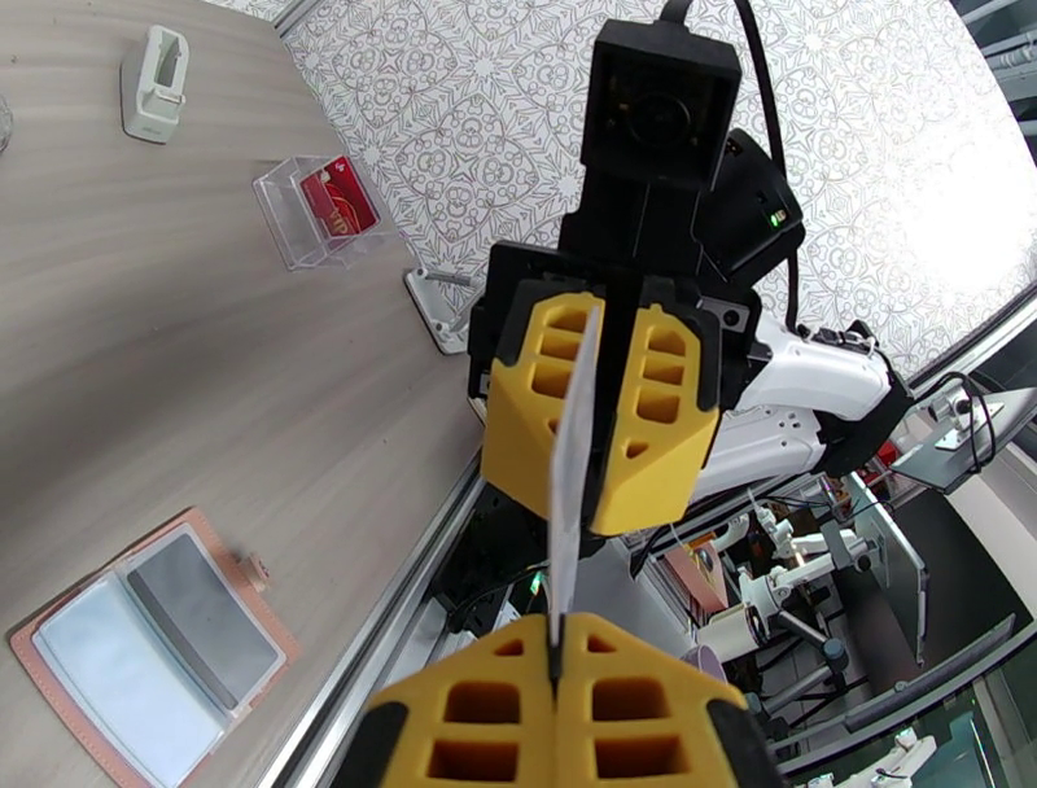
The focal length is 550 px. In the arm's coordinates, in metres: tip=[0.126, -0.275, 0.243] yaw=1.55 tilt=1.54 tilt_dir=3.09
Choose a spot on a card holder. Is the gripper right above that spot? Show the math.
Card holder: at (153, 655)
Going straight down, the gripper lands at: (149, 729)
Gap right in the image ≈ -0.012 m
Gap up in the image ≈ 0.041 m
Image right, in the arm's axes = (cos(yaw), sin(yaw)) = (cos(1.55), sin(1.55)) = (0.021, 1.000)
Image up, in the arm's axes = (-sin(yaw), cos(yaw)) = (-1.000, 0.021)
Move = gap right × image right + gap up × image up = -0.012 × (0.021, 1.000) + 0.041 × (-1.000, 0.021) = (-0.041, -0.011) m
Target = tip + move = (0.126, -0.275) + (-0.041, -0.011) = (0.085, -0.286) m
Distance to move = √((-0.041)² + (-0.011)²) = 0.042 m
Lined up (within 0.02 m)? 0.042 ≥ 0.02, so no
